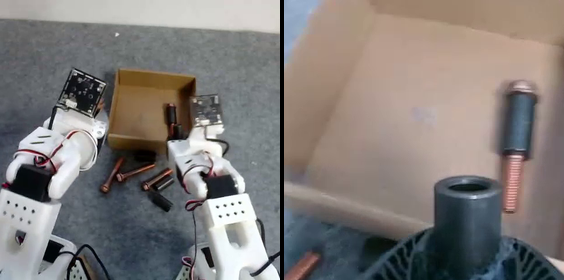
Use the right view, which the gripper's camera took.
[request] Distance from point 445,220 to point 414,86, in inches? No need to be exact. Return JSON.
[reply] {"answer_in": 6}
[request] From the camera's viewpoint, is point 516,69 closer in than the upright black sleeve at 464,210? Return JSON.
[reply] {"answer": false}
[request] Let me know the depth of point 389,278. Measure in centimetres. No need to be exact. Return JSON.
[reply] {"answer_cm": 10}
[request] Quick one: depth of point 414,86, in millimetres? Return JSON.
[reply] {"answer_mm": 261}
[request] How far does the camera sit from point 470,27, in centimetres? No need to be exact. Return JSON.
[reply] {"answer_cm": 27}
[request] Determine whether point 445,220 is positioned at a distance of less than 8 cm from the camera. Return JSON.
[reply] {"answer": false}
